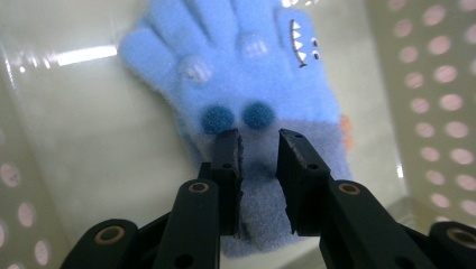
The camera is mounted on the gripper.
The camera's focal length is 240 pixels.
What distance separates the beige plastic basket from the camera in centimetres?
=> 11.3 cm
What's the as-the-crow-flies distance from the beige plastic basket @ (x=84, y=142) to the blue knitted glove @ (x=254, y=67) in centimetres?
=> 8.6 cm
